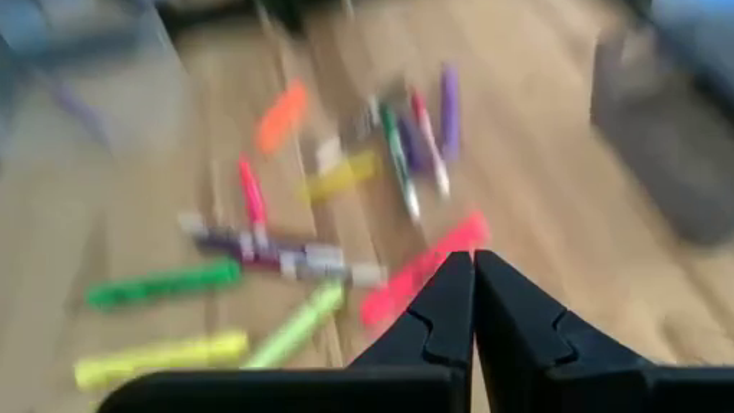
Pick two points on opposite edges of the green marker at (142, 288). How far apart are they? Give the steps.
True span ≈ 12.2 cm
Edges: (86, 300), (239, 270)
Span in the image = √((239 − 86)² + (300 − 270)²) = 156 px
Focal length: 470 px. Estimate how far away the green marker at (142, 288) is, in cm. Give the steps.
Depth = focal length × true span / span in the image = 470 × 12.2 / 156 = 36.8 cm
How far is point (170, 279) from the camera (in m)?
0.372
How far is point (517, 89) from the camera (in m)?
0.488
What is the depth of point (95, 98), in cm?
52.8
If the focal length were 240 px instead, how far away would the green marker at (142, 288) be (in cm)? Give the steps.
Depth = focal length × true span / span in the image = 240 × 12.2 / 156 = 18.8 cm
